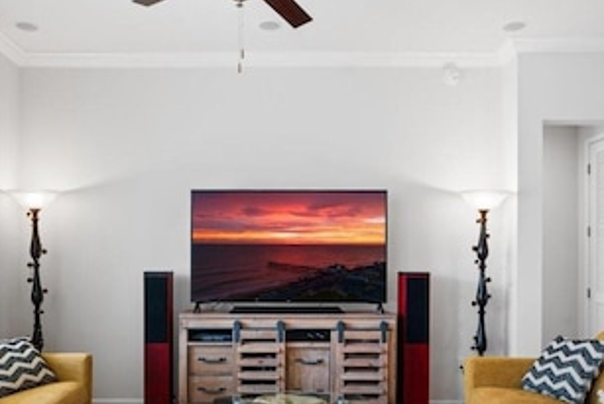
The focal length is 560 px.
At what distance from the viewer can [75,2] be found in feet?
12.5

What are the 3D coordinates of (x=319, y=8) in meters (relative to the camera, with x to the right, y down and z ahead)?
(0.10, -1.26, 3.97)

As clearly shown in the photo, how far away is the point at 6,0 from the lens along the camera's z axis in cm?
375

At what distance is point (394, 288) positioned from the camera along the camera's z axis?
15.3 feet

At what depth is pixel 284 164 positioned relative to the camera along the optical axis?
477cm

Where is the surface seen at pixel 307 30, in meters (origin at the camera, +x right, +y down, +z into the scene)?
(0.03, -1.23, 4.35)

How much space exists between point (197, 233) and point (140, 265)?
1.91 ft

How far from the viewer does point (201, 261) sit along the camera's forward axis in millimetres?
4468

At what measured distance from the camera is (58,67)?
15.5 ft

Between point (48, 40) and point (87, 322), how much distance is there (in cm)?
224

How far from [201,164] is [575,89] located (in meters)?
2.98

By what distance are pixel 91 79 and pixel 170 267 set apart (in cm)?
169

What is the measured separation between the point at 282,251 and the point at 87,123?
1.95m

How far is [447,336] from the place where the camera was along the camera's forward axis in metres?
4.66

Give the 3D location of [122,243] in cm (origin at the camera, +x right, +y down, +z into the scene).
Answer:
(-151, 36, 460)

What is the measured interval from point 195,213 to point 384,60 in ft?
6.58

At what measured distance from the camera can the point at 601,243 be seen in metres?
5.08

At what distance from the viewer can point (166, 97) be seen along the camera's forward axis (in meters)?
4.77
